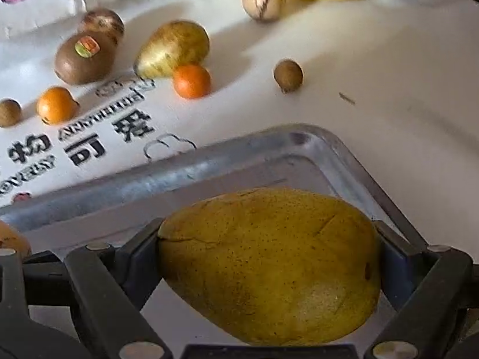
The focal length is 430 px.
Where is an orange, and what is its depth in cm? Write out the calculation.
Pixel: (192, 79)
Endpoints: (173, 82), (211, 82)
Apparent size = 211 - 173 = 38 px
Physical size: about 3.4 cm
Distance from the camera = focal length * physical size / apparent size = 430 * 3.4 / 38 = 38.5 cm
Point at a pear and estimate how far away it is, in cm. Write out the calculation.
Pixel: (179, 43)
Endpoints: (134, 65), (206, 33)
Apparent size = sqrt((206 - 134)^2 + (65 - 33)^2) = 79 px
Physical size: about 7.4 cm
Distance from the camera = focal length * physical size / apparent size = 430 * 7.4 / 79 = 40.3 cm
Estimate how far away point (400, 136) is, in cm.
33.6
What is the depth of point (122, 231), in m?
0.28
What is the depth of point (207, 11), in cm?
51.8
